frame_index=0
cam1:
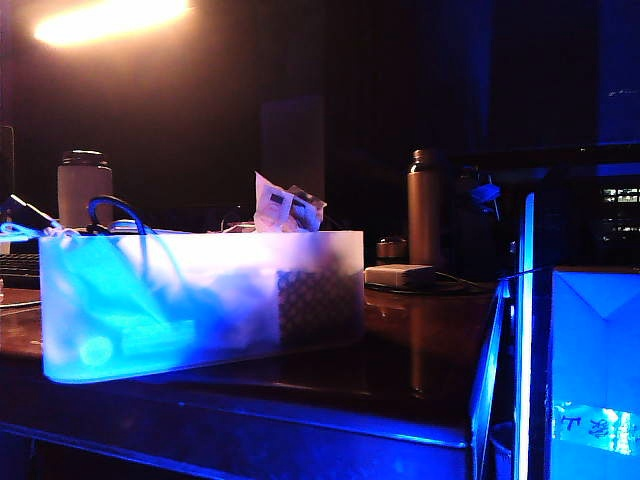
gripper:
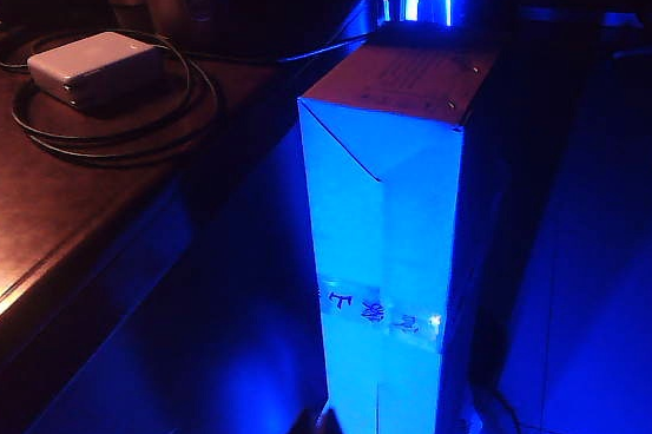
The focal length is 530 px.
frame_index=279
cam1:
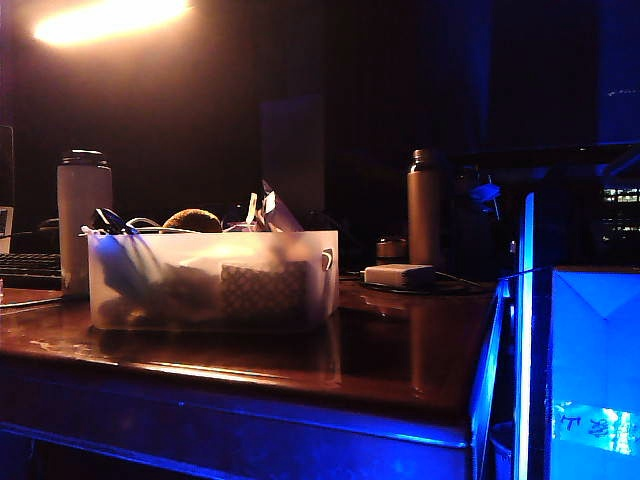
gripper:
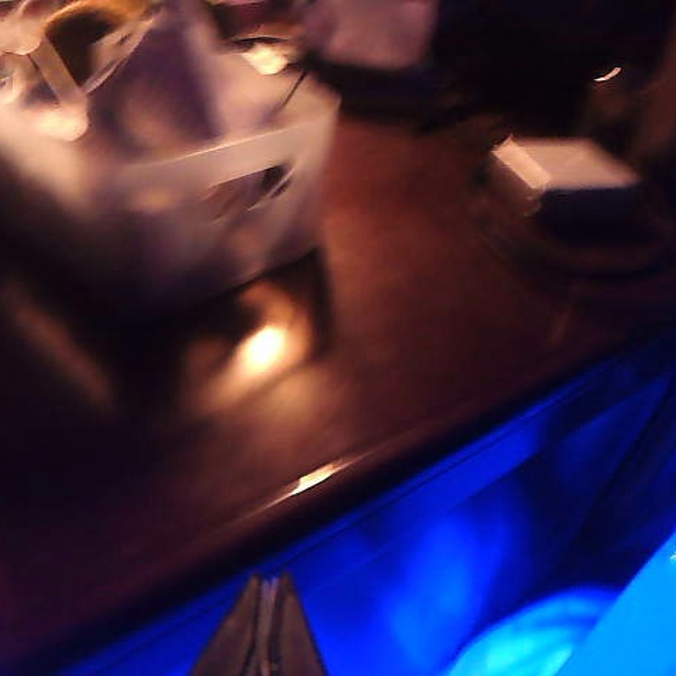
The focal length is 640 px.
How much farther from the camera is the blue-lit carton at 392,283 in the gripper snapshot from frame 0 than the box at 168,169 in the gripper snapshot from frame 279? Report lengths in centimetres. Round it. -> 13cm
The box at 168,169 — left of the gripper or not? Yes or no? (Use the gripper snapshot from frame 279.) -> yes
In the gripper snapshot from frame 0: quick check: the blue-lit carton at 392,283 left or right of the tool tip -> right
